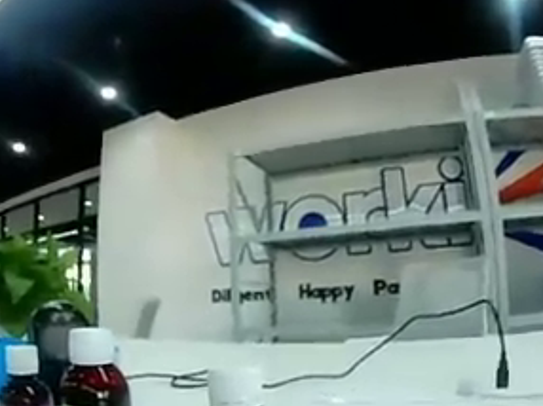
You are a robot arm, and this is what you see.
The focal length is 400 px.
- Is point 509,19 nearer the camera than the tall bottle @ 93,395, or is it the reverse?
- The tall bottle @ 93,395 is in front.
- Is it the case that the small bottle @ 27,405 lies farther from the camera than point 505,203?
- no
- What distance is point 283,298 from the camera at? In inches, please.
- Depth: 112.3 in.
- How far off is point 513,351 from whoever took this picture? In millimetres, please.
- Approximately 604 mm.
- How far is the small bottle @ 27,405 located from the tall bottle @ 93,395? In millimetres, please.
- Around 92 mm, point to point.
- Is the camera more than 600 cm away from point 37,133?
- no
